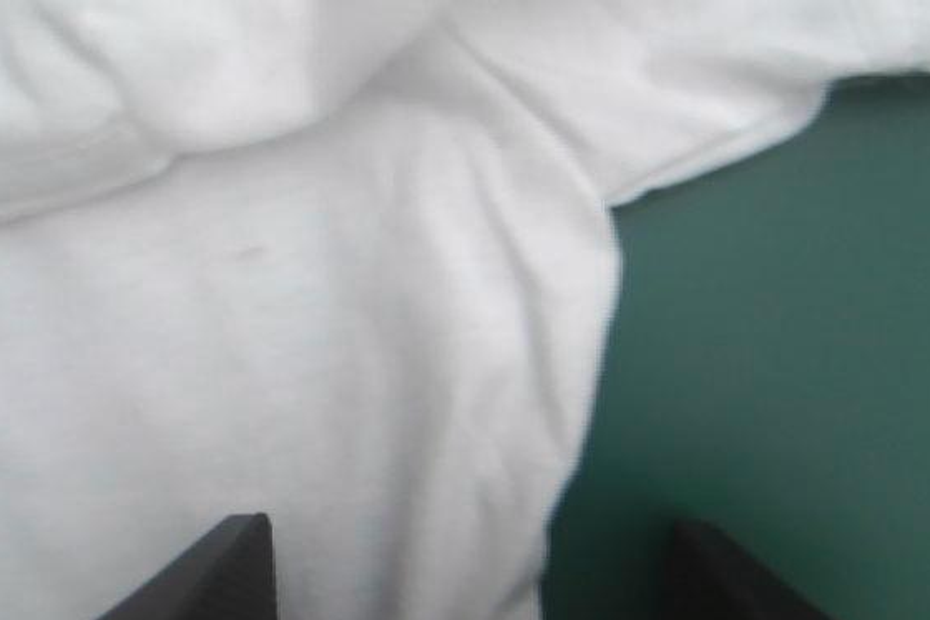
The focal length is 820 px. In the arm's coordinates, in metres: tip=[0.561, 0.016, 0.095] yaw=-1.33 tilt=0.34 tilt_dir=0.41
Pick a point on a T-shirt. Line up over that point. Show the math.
T-shirt: pixel (274, 256)
Spot straight below the gripper: (469, 576)
Gap right in the picture ≈ -0.030 m
Gap up in the picture ≈ 0.047 m
Picture right, in the arm's axes = (cos(yaw), sin(yaw)) = (cos(-1.33), sin(-1.33)) = (0.238, -0.971)
Picture up, in the arm's axes = (-sin(yaw), cos(yaw)) = (0.971, 0.238)
Move = gap right × picture right + gap up × picture up = -0.030 × (0.238, -0.971) + 0.047 × (0.971, 0.238) = (0.038, 0.040) m
Target = tip + move = (0.561, 0.016) + (0.038, 0.040) = (0.599, 0.056) m
Distance to move = √(0.038² + 0.040²) = 0.055 m
Lined up already (within 0.02 m)? 0.055 ≥ 0.02, so no
